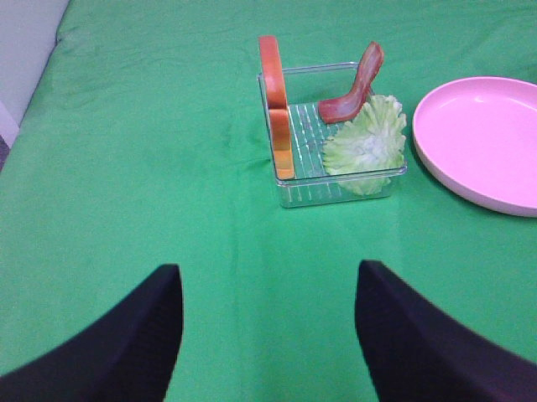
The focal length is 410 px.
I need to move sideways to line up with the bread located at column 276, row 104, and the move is 13 mm right.
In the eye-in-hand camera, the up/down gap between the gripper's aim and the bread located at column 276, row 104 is 5 mm up.
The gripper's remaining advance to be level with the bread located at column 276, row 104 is 283 mm.
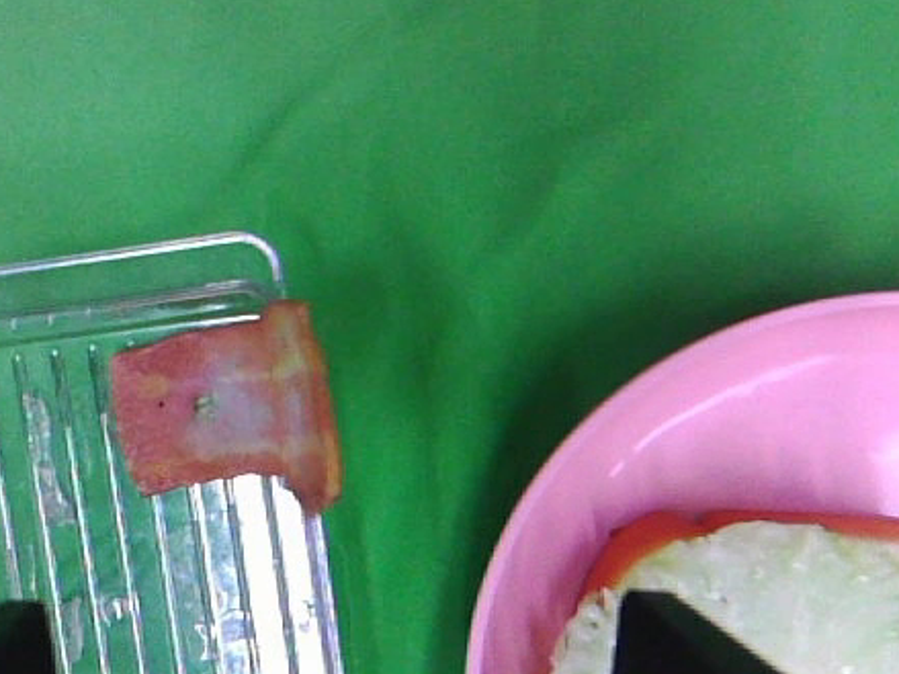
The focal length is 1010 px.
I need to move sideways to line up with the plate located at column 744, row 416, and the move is 111 mm right.
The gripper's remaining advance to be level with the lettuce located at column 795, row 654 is 111 mm.
